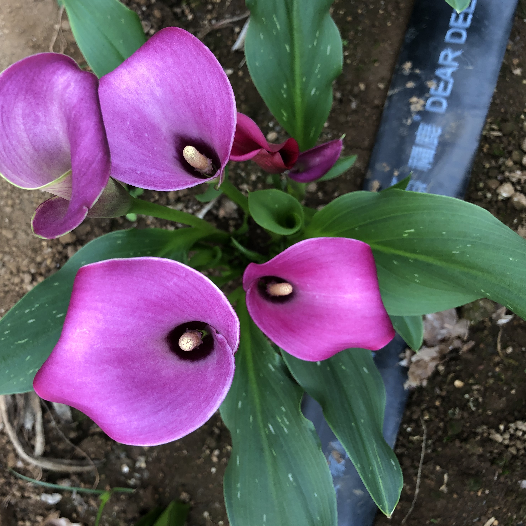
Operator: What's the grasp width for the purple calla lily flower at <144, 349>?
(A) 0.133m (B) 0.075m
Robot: (B)
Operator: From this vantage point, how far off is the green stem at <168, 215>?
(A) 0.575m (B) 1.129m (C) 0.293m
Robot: (C)
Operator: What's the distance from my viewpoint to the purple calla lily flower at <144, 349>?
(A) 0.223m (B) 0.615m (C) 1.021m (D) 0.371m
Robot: (A)
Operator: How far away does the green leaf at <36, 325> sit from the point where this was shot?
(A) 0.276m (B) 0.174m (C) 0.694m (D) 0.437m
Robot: (A)
